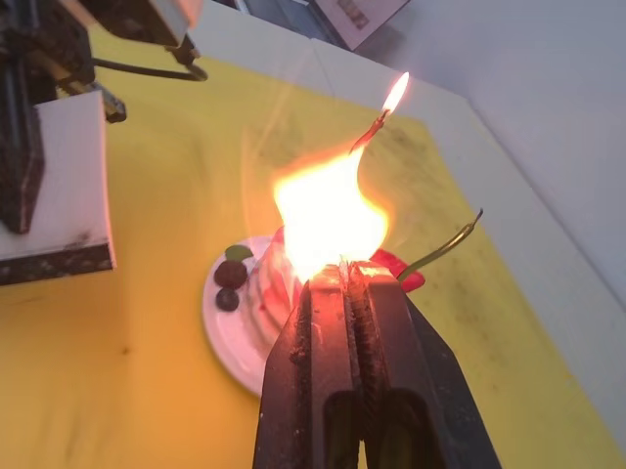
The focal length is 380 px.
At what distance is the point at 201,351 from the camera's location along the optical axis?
8.46 inches

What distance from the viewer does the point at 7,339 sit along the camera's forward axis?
175 mm

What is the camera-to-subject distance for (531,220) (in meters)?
0.589

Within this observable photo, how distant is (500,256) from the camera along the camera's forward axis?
47.0 cm

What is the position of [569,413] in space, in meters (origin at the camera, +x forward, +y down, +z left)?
(0.329, 0.160, -0.224)

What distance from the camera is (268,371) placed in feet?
0.211

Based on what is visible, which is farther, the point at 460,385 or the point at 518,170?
the point at 518,170

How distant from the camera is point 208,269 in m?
0.251

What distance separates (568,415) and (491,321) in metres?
0.097

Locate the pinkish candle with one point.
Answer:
(373, 132)

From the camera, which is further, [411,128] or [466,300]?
[411,128]

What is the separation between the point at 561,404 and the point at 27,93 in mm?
435

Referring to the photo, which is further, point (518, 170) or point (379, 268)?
point (518, 170)

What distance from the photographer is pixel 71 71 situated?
17.6 cm

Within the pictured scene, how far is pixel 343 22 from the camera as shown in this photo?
41.74 inches

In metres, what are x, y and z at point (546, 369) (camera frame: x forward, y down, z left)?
(0.352, 0.129, -0.217)

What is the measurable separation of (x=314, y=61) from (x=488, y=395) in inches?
19.97

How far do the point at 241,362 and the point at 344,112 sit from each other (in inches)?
14.93

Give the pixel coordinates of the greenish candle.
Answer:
(445, 245)
